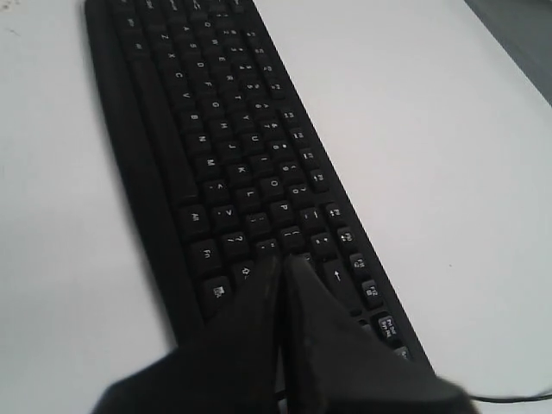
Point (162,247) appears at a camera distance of 247 millimeters.
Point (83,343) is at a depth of 221 millimeters.
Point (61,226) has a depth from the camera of 246 millimeters.
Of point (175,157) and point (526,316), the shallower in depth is point (175,157).
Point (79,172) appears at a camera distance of 265 millimeters.
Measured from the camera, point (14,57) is 288 millimeters away.
